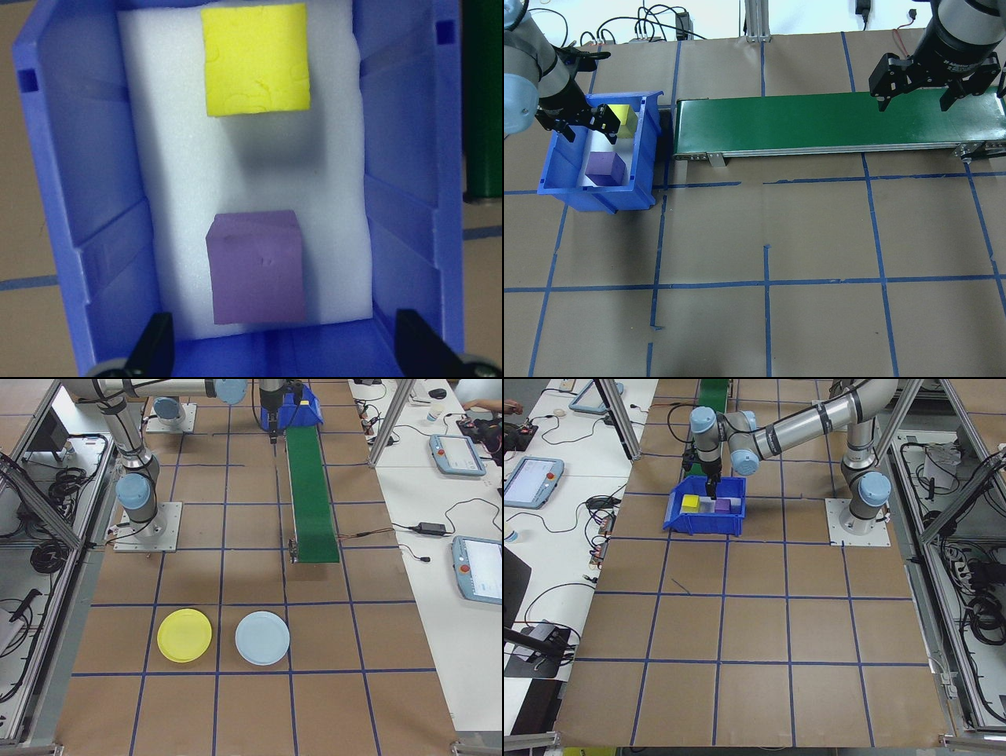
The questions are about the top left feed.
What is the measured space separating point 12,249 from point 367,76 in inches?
12.65

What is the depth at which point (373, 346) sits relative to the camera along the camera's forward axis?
10.66 inches

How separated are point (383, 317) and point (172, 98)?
226mm

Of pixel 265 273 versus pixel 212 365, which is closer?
pixel 265 273

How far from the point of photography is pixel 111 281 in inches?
8.51

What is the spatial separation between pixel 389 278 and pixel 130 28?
0.25 meters

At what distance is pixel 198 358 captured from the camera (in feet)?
0.92

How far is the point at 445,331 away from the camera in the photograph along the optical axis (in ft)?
0.60

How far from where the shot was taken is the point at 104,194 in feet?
0.72

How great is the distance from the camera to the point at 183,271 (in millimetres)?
288

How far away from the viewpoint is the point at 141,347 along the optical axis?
4.56 inches

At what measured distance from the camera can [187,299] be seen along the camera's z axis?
11.48 inches

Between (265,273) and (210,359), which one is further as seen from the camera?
(210,359)

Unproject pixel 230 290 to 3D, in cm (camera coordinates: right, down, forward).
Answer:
(-1.5, 6.4, 22.7)

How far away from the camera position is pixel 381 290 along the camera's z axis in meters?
0.27

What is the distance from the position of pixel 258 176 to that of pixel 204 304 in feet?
0.37

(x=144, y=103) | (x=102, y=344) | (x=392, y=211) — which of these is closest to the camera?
(x=102, y=344)

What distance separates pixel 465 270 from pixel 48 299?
365 millimetres

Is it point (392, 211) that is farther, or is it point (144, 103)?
point (144, 103)

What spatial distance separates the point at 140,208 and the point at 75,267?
0.08 meters

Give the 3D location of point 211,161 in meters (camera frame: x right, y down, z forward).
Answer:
(-0.032, -0.021, 0.274)

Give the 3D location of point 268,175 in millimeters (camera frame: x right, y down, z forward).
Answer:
(11, -10, 276)

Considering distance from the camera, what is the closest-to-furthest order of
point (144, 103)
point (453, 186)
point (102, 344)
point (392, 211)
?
point (453, 186) < point (102, 344) < point (392, 211) < point (144, 103)
